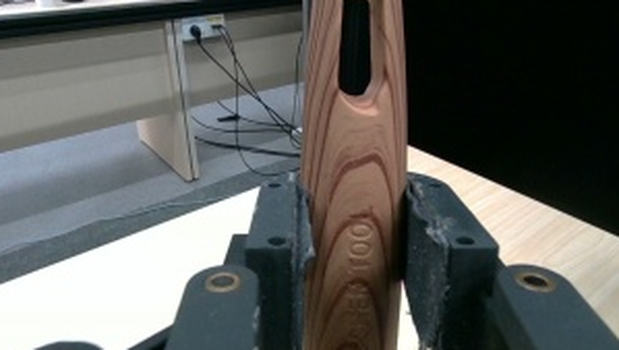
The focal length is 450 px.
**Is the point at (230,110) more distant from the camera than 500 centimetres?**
no

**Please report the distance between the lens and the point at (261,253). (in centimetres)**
About 7.5 centimetres.

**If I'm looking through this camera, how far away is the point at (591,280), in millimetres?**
I'd estimate 487 millimetres.

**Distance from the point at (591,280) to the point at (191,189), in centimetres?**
Roughly 168.5 centimetres in a straight line.

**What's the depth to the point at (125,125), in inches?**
Close to 100.4 inches.

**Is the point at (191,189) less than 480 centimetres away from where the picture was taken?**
yes

